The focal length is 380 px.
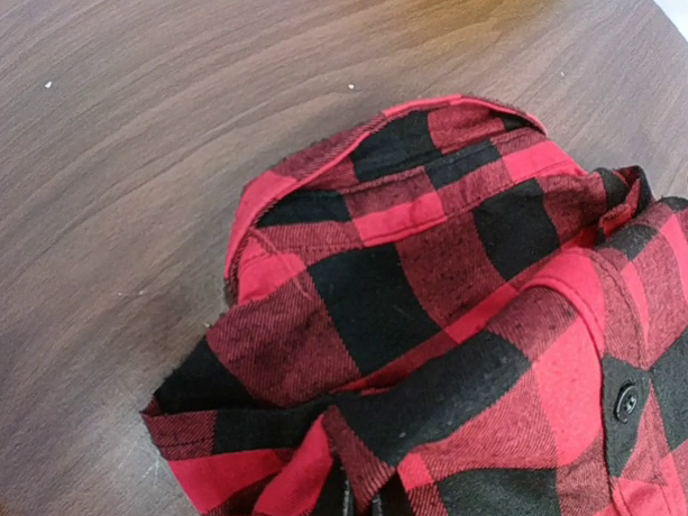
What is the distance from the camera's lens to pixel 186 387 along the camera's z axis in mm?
109

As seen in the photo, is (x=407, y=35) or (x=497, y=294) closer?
(x=497, y=294)

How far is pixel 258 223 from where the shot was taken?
4.77 inches

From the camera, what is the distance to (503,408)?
75mm

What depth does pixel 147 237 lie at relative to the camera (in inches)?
5.22

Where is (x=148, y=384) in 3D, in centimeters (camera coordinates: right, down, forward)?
(-7.2, 4.6, 12.1)

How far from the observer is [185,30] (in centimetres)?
15.6

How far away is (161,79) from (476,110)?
146 millimetres

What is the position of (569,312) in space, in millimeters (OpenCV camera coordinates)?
(57, 13, 84)

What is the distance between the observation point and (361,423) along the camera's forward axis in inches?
3.12

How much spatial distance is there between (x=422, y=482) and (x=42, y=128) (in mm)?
204

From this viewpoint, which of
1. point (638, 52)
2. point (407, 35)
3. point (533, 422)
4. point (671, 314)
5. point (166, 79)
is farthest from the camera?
point (638, 52)

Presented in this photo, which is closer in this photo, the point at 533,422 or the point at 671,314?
the point at 533,422

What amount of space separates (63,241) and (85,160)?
36 millimetres

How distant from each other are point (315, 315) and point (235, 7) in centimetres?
16.5

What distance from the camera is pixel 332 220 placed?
0.429ft

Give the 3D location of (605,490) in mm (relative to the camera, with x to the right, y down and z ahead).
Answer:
(86, 77, 87)

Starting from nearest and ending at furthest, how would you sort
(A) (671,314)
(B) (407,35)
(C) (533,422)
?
(C) (533,422) → (A) (671,314) → (B) (407,35)

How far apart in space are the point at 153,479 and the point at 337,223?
0.119 m

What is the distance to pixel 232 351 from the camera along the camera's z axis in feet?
0.353

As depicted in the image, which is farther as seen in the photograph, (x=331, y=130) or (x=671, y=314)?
(x=331, y=130)

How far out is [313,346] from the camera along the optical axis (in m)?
0.112

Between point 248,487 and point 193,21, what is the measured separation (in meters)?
0.206
